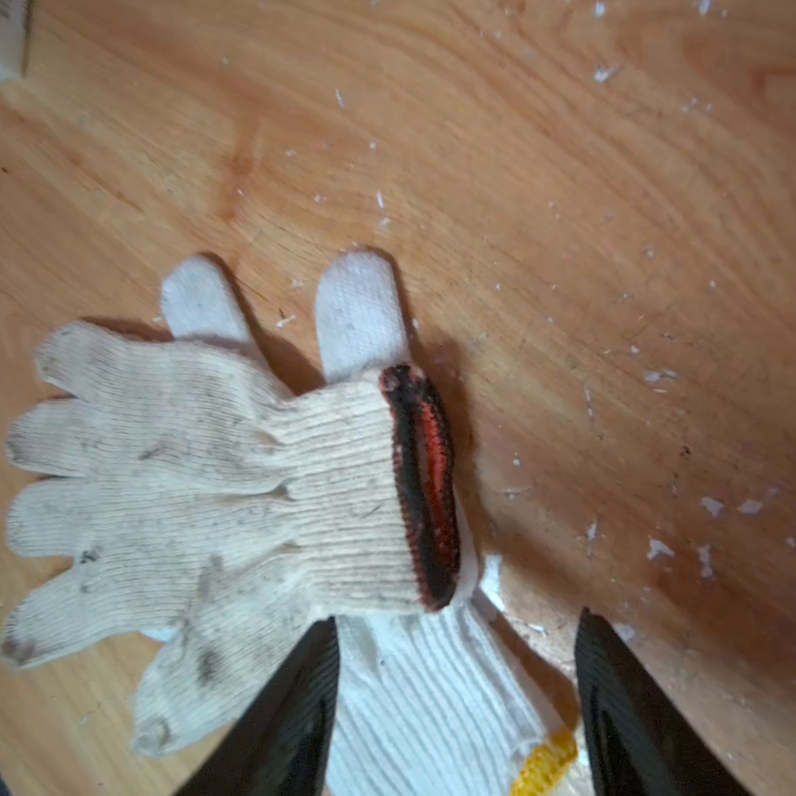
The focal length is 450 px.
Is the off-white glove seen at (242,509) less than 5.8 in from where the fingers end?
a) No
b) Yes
b) Yes
